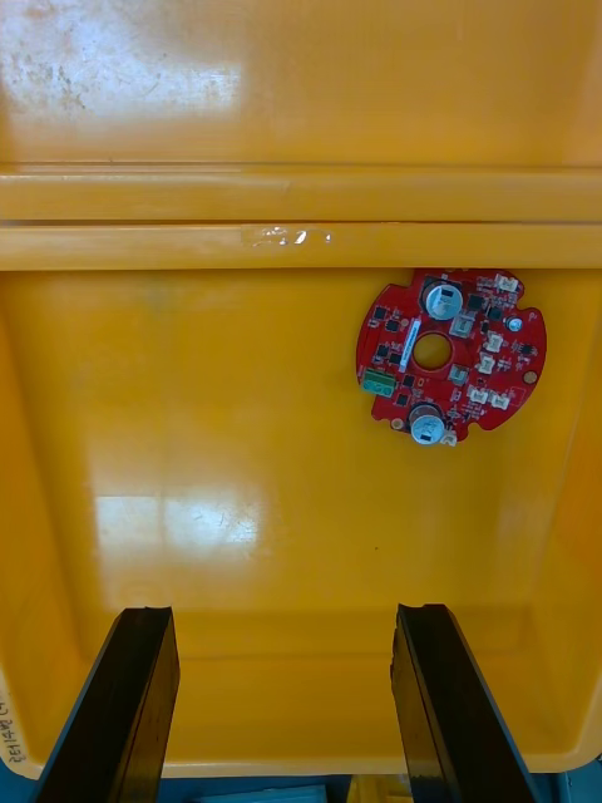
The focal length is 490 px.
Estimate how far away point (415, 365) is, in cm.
24.8
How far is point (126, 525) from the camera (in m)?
0.295
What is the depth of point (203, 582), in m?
0.312
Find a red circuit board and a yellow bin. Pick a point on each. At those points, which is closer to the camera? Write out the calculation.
Red circuit board: pixel (488, 372), depth: about 23.8 cm
Yellow bin: pixel (191, 257), depth: about 17.4 cm
Compare the depths: 17.4 < 23.8
Closer: yellow bin
